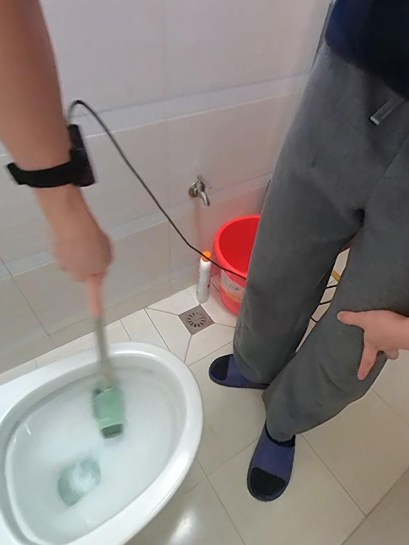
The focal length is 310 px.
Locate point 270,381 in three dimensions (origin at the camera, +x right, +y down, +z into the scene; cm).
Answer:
(19.6, 32.4, 93.4)

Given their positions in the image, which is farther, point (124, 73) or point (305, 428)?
point (305, 428)

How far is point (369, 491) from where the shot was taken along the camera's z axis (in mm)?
840

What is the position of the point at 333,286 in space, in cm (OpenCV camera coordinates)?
(30.6, 3.3, 74.3)

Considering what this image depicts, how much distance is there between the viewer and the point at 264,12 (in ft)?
2.358

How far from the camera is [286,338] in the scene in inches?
30.67

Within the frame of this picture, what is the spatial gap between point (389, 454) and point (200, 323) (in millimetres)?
692

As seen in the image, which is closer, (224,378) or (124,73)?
(124,73)

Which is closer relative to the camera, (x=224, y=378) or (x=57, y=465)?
(x=57, y=465)

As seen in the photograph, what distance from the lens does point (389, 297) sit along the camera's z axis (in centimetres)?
47.1

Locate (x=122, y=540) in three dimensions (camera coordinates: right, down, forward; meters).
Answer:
(-0.121, 0.394, 0.461)

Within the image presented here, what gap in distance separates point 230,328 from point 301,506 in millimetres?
543

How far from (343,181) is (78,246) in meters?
0.373

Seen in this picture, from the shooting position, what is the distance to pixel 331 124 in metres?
0.433

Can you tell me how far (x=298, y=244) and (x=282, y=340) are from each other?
1.001 ft

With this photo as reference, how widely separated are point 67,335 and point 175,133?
2.383 ft

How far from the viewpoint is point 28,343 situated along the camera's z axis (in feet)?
3.161

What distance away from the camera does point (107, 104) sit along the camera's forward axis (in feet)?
2.026

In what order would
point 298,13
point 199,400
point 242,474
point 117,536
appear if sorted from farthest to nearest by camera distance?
point 242,474
point 298,13
point 199,400
point 117,536

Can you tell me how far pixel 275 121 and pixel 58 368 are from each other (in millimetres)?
896

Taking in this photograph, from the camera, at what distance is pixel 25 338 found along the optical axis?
3.100 ft

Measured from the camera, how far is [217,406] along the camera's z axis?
3.178ft

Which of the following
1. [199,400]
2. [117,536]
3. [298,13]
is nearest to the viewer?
[117,536]
